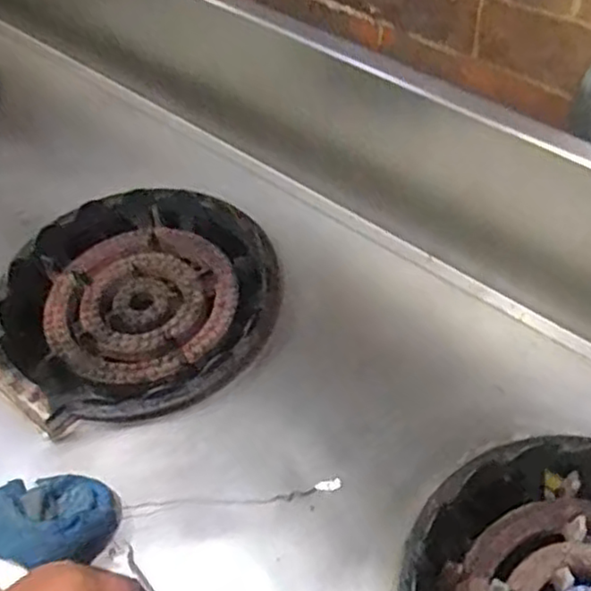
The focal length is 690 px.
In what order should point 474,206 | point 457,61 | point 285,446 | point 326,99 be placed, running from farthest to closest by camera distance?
point 326,99 > point 474,206 > point 457,61 > point 285,446

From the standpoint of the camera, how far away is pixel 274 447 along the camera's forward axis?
70.3 centimetres

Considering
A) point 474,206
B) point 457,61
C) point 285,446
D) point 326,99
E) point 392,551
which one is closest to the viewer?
point 392,551

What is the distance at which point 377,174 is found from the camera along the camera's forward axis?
45.99 inches

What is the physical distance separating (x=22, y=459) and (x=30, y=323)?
0.190 meters

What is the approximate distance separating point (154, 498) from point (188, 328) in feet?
0.697

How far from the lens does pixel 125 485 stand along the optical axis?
2.251 ft

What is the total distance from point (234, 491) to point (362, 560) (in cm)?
14.0

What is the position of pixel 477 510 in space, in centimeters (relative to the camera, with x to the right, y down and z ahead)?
(17.6, 21.0, 66.1)

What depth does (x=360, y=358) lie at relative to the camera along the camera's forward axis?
742mm

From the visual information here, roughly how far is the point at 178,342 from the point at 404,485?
0.305m

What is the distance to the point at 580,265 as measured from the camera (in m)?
0.818

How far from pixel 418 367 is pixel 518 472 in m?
0.145

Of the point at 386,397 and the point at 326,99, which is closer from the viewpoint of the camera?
the point at 386,397

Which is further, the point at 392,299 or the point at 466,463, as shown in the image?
the point at 392,299

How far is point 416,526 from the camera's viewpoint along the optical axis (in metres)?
0.639

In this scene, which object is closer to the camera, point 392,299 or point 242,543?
point 242,543

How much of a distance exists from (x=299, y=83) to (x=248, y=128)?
16.8cm

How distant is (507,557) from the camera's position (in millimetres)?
647

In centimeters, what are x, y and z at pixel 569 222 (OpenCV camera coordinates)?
(31.3, -8.3, 78.7)

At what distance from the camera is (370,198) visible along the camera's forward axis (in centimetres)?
120.7

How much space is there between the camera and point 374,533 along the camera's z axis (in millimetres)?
650

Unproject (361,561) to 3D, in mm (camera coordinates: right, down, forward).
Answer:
(62, 249, 636)
